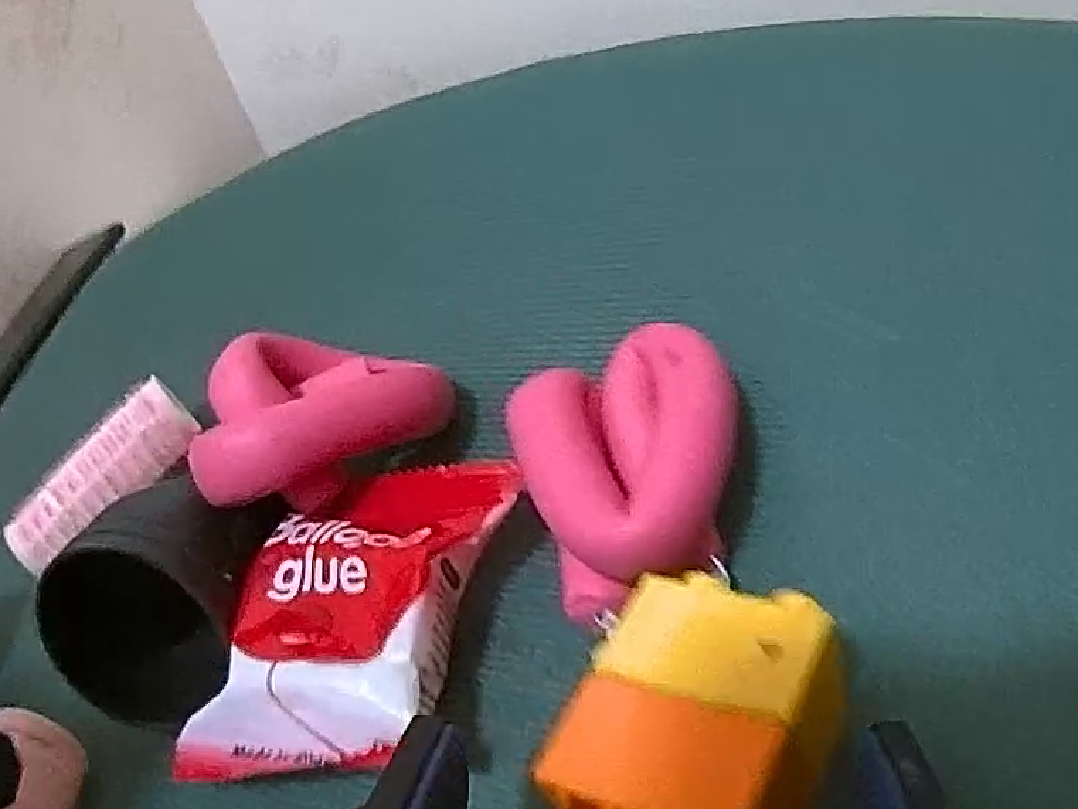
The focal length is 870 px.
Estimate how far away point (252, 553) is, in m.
0.18
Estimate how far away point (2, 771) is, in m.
0.14
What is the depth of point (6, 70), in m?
0.37
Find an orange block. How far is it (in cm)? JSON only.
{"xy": [693, 798], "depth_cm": 11.1}
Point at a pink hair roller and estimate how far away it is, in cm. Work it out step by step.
Position in the image: (622, 465)
Opposite edges: (533, 501), (734, 436)
Apparent size = sqrt((734 - 533)^2 + (501 - 436)^2) = 211 px
True size: about 3.8 cm
Distance = focal length * true size / apparent size = 870 * 3.8 / 211 = 15.7 cm
